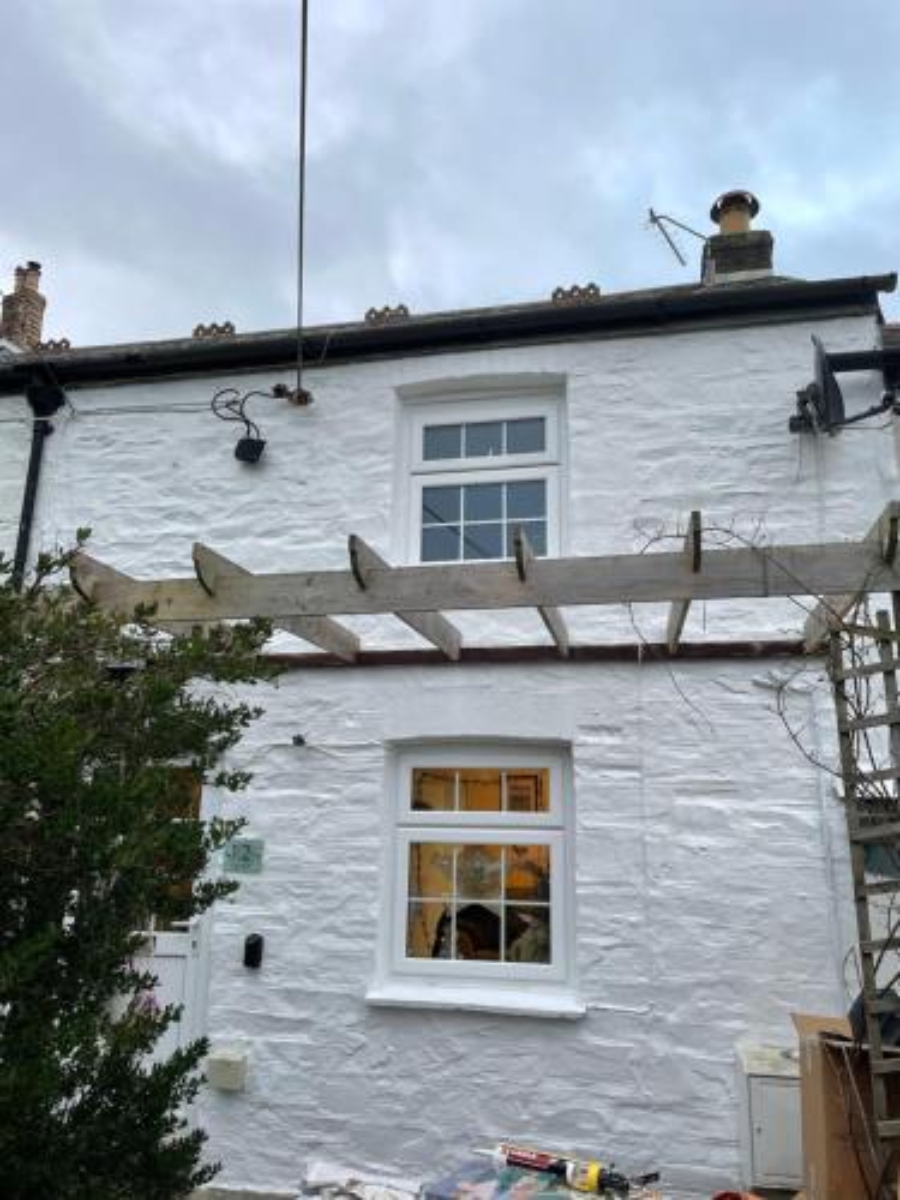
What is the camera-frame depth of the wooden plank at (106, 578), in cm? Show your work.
Edges: (70, 569), (132, 602)
Real size across the line of sight ≈ 36.3 cm
Apparent size = √((132 - 70)² + (602 - 569)²) = 70 px
Focal length ≈ 910 px
Depth = focal length · real size / apparent size = 910 · 36.3 / 70 = 471.9 cm
